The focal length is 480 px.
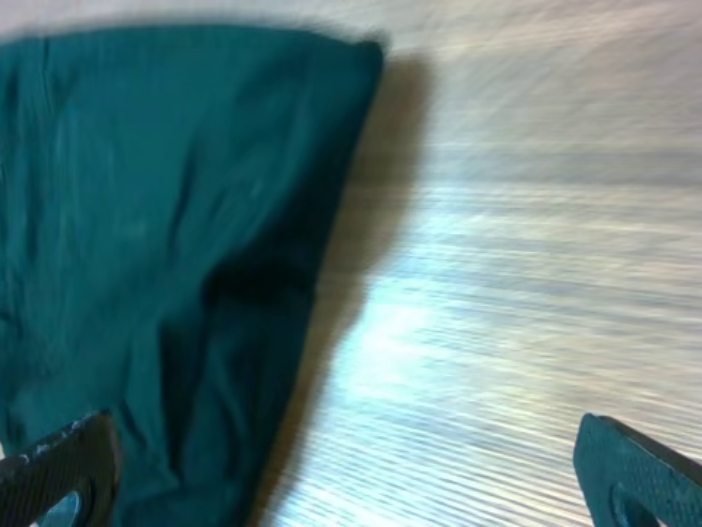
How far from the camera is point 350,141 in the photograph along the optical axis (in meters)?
0.194

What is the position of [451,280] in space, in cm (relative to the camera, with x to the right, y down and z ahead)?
(4.0, 0.7, 18.9)

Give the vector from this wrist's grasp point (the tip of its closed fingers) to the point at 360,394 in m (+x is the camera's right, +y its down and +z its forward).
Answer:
(0.003, 0.022, 0.110)

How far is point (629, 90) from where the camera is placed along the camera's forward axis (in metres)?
0.162

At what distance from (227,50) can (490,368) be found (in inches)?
6.48

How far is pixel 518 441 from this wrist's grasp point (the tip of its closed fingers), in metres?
0.102

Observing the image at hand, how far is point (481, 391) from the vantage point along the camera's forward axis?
180 millimetres

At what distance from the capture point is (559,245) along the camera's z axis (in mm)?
170

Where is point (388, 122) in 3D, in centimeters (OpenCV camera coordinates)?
(1.7, -6.2, 20.9)

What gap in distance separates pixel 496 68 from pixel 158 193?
0.152m

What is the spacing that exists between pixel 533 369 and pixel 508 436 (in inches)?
1.05

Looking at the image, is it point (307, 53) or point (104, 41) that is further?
point (104, 41)

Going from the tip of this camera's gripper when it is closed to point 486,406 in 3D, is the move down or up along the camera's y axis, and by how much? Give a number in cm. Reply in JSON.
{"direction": "down", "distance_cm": 1.9}

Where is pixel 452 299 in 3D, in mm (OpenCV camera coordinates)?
(40, 14, 188)

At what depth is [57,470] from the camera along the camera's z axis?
0.247 feet

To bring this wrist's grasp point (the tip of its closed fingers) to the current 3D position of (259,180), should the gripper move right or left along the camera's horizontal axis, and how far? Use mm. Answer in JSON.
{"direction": "left", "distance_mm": 38}

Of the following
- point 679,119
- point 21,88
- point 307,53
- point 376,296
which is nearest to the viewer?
point 679,119

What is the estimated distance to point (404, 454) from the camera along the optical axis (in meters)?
0.193

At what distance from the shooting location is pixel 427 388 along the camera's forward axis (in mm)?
190

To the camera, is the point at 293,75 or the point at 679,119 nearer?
the point at 679,119

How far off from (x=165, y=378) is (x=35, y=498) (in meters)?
0.134

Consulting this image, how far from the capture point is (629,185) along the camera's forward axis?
0.526 ft

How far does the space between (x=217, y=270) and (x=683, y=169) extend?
0.566 feet

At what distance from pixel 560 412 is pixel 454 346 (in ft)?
0.145

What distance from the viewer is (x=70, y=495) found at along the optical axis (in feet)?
0.259

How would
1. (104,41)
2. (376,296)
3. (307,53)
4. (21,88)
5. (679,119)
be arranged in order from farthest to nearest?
(21,88), (104,41), (376,296), (307,53), (679,119)
